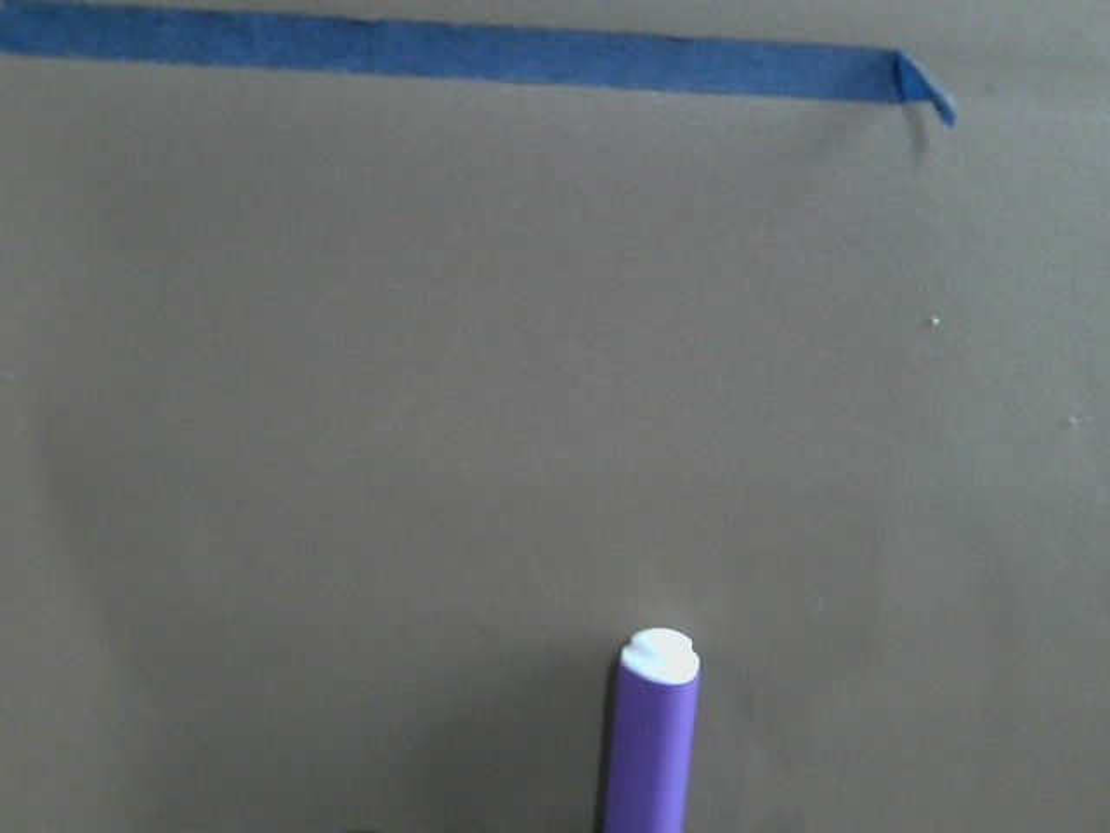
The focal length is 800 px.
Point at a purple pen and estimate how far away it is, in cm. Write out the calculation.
Pixel: (656, 675)
Opposite edges: (613, 728), (693, 735)
Apparent size = √((693 - 613)² + (735 - 728)²) = 80 px
True size ≈ 1.6 cm
Depth = focal length · true size / apparent size = 800 · 1.6 / 80 = 16.0 cm
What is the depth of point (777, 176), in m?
0.156
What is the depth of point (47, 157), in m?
0.152
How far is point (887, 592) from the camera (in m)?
0.167
